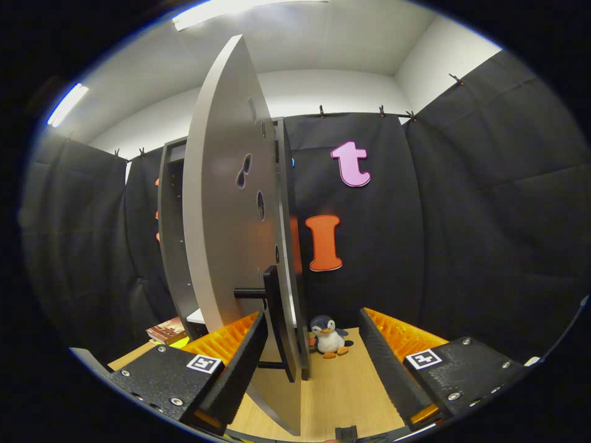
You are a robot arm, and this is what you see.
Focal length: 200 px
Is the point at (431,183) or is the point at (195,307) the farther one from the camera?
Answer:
The point at (431,183)
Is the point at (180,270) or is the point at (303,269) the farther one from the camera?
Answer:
The point at (303,269)
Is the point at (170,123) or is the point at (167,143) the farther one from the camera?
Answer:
The point at (170,123)
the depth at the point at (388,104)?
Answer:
Approximately 118.5 cm
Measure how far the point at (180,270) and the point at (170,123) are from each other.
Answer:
Approximately 141.9 cm
